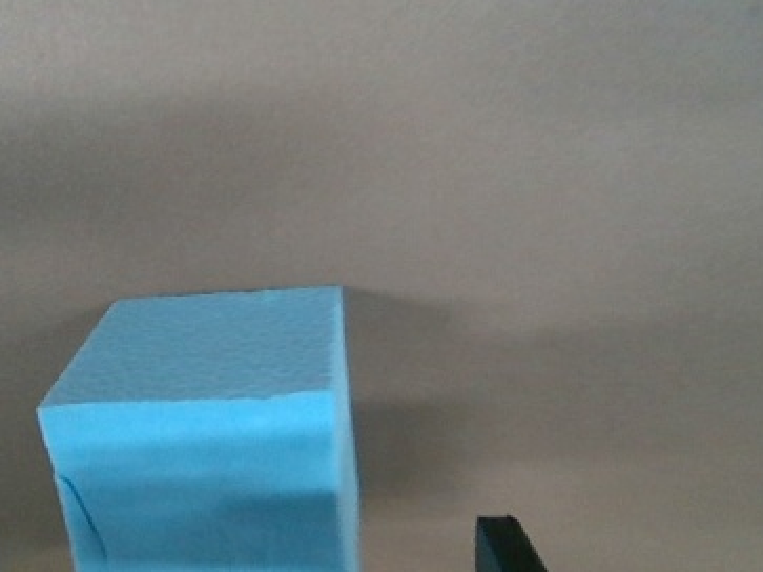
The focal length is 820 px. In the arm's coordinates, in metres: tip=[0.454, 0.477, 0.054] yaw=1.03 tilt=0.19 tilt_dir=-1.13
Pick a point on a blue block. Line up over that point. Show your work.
Blue block: at (211, 474)
Spot straight below the gripper: (237, 534)
Gap right in the picture: about -0.003 m
Gap up in the picture: about 0.022 m
Picture right, in the arm's axes = (cos(yaw), sin(yaw)) = (cos(1.03), sin(1.03)) = (0.515, 0.857)
Picture up, in the arm's axes = (-sin(yaw), cos(yaw)) = (-0.857, 0.515)
Move = gap right * picture right + gap up * picture up = -0.003 * (0.515, 0.857) + 0.022 * (-0.857, 0.515) = (-0.020, 0.009) m
New position = tip + move = (0.454, 0.477) + (-0.020, 0.009) = (0.434, 0.486) m
Distance to move = sqrt((-0.020)^2 + 0.009^2) = 0.022 m
Lined up before the move (within 0.02 m)? 0.022 >= 0.02, so no
